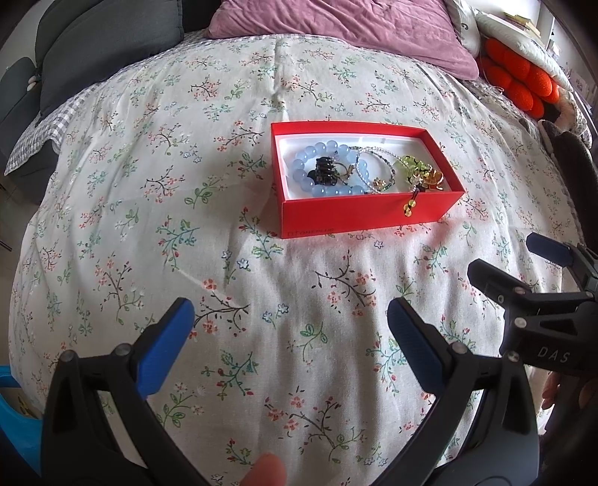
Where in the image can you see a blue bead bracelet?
(307, 184)

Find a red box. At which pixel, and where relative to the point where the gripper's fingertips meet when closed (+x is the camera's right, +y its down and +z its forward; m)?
[367,214], offset (0.066, -0.052, 0.053)

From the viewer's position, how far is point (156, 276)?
17.5 centimetres

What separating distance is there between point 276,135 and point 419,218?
16.3 cm

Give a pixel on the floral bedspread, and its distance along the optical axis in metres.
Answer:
(150, 194), 0.213 metres

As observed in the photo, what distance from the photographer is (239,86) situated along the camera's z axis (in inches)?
11.63

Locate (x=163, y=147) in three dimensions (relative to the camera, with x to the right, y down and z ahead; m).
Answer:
(-0.160, -0.112, 0.246)

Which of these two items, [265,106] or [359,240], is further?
[265,106]

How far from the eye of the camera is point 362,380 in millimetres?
145

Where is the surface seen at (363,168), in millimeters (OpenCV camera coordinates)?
(66, -60, 192)

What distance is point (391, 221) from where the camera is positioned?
0.203 meters

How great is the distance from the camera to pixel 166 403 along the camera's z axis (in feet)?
0.408

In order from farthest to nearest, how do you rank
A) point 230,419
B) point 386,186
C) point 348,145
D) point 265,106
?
point 265,106 > point 348,145 > point 386,186 > point 230,419

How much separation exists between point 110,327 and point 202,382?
0.334 ft

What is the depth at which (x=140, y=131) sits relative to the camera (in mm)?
285

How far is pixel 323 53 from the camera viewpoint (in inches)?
12.53

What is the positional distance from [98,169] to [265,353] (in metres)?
0.358

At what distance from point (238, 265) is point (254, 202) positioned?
0.063 meters

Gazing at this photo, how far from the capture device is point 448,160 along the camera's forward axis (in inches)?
10.20

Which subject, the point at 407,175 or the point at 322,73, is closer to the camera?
the point at 407,175
